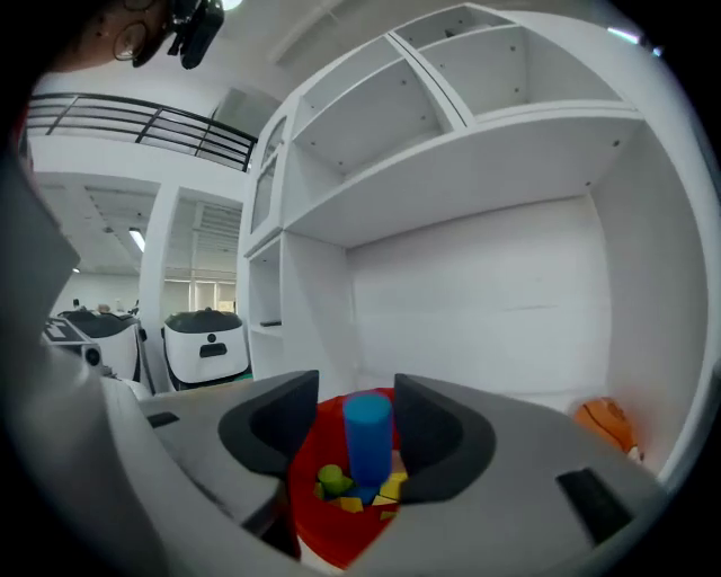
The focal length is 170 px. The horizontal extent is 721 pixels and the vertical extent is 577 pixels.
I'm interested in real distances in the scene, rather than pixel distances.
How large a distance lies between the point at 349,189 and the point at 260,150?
2331 millimetres

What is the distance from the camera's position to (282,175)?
373 mm

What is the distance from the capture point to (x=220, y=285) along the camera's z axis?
4270mm

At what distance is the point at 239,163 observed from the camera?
1728 mm

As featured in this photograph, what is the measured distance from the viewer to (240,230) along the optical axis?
5.120 feet

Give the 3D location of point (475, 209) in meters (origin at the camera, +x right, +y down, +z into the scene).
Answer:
(0.238, -0.164, 0.297)

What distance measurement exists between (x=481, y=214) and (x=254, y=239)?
612 millimetres

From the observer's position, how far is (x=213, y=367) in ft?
2.49

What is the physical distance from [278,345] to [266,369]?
0.314ft

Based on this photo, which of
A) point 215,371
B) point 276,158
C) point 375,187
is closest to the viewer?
point 375,187

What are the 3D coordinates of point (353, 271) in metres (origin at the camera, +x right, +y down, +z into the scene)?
(-0.027, -0.052, 0.530)

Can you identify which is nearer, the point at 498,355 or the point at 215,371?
the point at 498,355

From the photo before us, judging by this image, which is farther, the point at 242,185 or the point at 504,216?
the point at 242,185

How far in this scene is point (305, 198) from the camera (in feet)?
1.38

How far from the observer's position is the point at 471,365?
0.32m

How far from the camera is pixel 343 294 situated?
1.628ft

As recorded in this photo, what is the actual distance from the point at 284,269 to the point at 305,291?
0.240 feet
